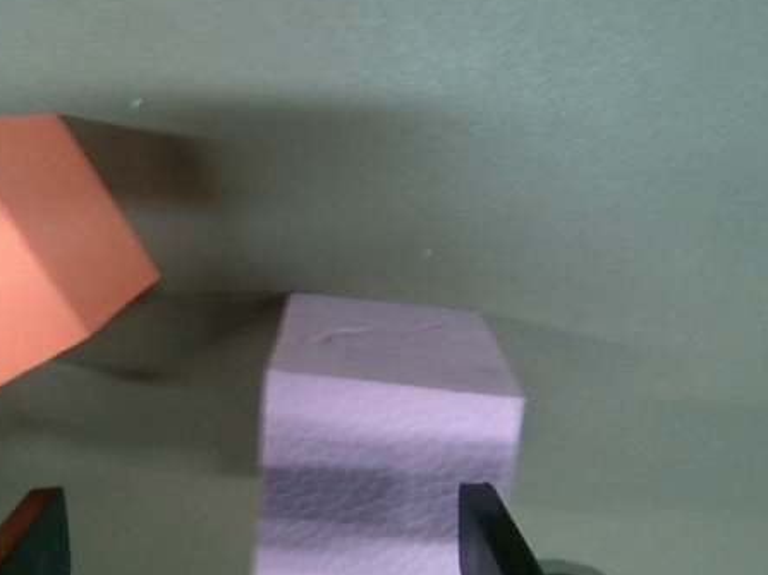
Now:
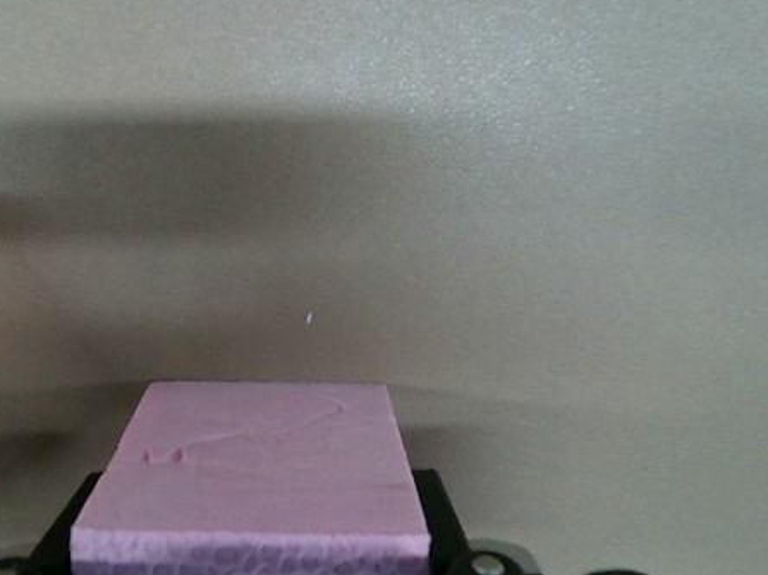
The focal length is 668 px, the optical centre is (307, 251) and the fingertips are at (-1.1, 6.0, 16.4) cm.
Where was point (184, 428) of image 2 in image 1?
[329, 322]
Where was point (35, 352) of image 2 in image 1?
[205, 263]
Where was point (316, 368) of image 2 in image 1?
[425, 294]
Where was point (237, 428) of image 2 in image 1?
[370, 326]
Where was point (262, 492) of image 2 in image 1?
[398, 363]
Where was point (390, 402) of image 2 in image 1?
[485, 322]
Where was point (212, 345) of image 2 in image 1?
[343, 269]
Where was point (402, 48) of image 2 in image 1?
[525, 42]
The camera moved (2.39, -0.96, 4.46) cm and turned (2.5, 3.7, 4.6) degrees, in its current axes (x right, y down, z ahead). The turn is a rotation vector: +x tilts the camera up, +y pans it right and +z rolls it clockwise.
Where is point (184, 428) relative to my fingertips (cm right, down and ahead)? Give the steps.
Same point in image 1: (329, 322)
Lens distortion: small
With the camera's turn undone = (329, 322) rotated by (-2.5, -3.7, -4.6) degrees = (293, 351)
Disparity in x = 293 - 184 = 109 px
Pixels from centre = 293 - 307 = -14 px
Depth = (focal length * move right - pixels from centre * move ahead) / disparity = (668 * 2.39 - (-14) * 4.46) / 109 = (1596.52 - (-62.44)) / 109 = 1658.96 / 109 = 15.2 cm
Right of the camera = (x - centre x) * depth / focal length = (184 - 307) * 15.2 / 668 = -2.8 cm
Down from the camera = (y - centre y) * depth / focal length = (428 - 251) * 15.2 / 668 = 4.0 cm
Offset = (right, down, depth) - fingertips = (-2.8, 4.0, 15.2) - (-1.1, 6.0, 16.4) = (-1.7, -2.0, -1.2) cm
Would the fingertips close on that exact spot? no
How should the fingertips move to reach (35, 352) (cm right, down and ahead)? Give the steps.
Same point in image 1: (205, 263)
Lens distortion: small
With the camera's turn undone = (205, 263) rotated by (-2.5, -3.7, -4.6) degrees = (163, 303)
Disparity in x = 163 - 35 = 128 px
Pixels from centre = 163 - 307 = -144 px
Depth = (focal length * move right - pixels from centre * move ahead) / disparity = (668 * 2.39 - (-144) * 4.46) / 128 = (1596.52 - (-642.24)) / 128 = 2238.76 / 128 = 17.5 cm
Right of the camera = (x - centre x) * depth / focal length = (35 - 307) * 17.5 / 668 = -7.1 cm
Down from the camera = (y - centre y) * depth / focal length = (352 - 251) * 17.5 / 668 = 2.6 cm
Offset = (right, down, depth) - fingertips = (-7.1, 2.6, 17.5) - (-1.1, 6.0, 16.4) = (-6.0, -3.4, 1.1) cm
Would the fingertips close on that exact spot? no
